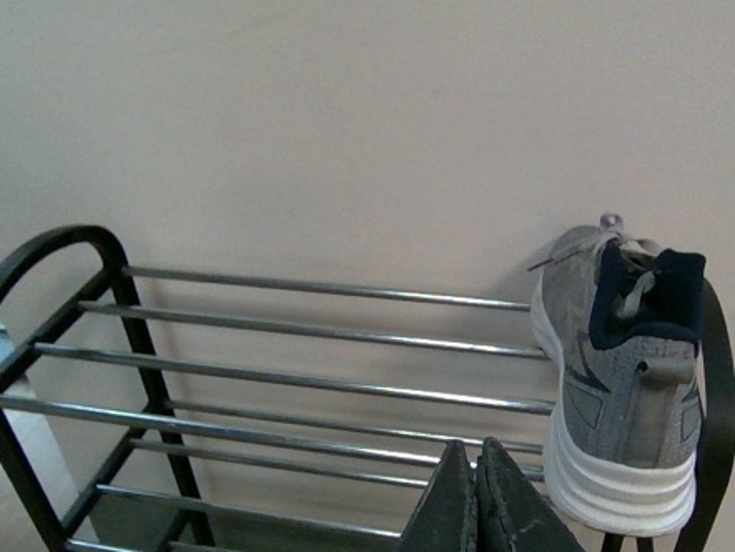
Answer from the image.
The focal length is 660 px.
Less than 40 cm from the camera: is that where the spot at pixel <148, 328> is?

No

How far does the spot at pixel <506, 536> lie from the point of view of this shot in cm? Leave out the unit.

7.4

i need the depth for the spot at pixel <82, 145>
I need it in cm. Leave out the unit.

57.6

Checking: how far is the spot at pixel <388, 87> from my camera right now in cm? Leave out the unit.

48.6

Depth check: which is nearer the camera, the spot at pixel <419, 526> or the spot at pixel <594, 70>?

spot at pixel <419, 526>

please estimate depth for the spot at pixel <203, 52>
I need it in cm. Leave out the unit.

50.7

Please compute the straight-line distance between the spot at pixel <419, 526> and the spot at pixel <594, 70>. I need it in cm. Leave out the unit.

43.6

